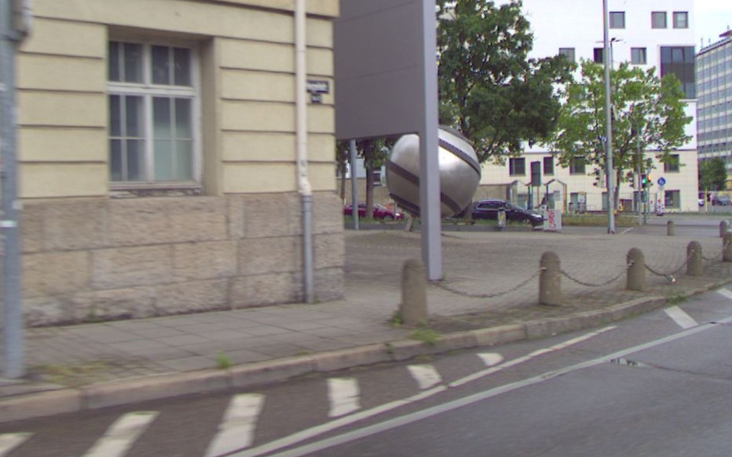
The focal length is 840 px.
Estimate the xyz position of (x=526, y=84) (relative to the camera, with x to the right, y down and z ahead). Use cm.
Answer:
(750, -666, 4106)

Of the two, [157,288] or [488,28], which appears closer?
[157,288]

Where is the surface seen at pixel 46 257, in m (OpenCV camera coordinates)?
(-3.50, 0.32, 8.80)

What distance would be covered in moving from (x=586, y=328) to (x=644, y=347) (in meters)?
1.34

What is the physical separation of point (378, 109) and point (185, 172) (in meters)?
5.56

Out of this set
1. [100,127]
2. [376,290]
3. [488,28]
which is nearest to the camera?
[100,127]

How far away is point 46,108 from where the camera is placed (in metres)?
8.87

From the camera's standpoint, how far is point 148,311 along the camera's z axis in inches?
380

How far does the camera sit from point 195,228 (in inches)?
398

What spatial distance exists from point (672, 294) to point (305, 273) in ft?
19.6

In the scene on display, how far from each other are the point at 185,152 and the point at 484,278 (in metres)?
6.76

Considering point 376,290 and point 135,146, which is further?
point 376,290

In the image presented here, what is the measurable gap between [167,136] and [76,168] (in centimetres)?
170

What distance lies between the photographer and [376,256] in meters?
21.1

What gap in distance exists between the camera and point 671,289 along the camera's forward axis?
45.9ft

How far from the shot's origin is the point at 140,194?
10095 millimetres

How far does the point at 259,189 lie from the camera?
10.9 meters

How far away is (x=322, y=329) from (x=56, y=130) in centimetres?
363

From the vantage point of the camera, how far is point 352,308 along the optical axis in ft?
35.1

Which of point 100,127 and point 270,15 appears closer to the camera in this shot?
point 100,127

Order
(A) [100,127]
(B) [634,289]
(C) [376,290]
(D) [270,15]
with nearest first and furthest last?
(A) [100,127] → (D) [270,15] → (C) [376,290] → (B) [634,289]

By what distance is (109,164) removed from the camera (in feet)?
30.9

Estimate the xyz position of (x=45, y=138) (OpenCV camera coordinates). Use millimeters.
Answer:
(-3541, -955, 8857)
